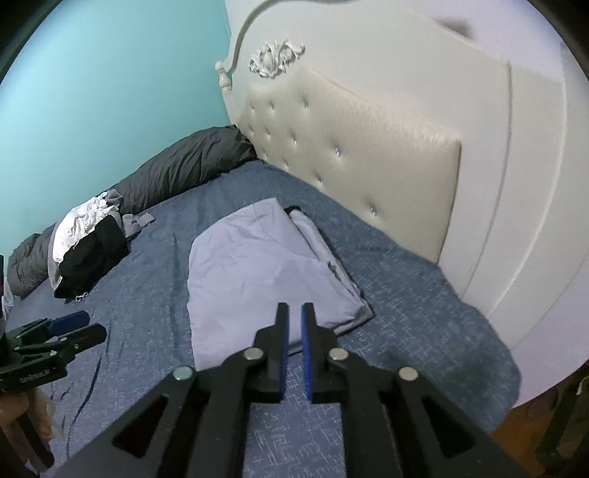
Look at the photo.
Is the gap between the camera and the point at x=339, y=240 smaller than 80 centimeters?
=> Yes.
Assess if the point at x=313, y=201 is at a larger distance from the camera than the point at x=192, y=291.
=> Yes.
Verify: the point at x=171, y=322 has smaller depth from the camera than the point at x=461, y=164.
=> No.
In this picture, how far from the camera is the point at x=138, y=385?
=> Maybe 27.8 centimeters.
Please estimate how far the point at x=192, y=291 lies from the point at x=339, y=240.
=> Straight line: 28.3 centimeters.
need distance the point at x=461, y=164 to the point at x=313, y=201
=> I'd say 36.8 centimeters.
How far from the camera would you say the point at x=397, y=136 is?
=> It's about 26.6 centimeters away.
